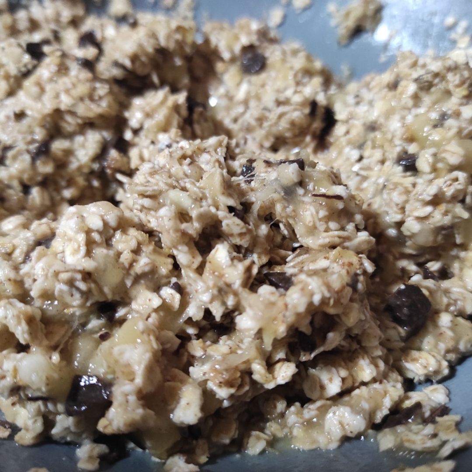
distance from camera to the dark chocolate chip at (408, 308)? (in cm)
Approximately 14.7 centimeters

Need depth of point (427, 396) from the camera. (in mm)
Approximately 144 millimeters

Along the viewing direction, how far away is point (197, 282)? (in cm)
Approximately 13.8 centimeters

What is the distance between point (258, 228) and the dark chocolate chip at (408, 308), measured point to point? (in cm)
Approximately 3.4 centimeters

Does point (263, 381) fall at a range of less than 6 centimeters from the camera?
No

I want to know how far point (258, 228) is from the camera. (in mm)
Approximately 145 millimeters

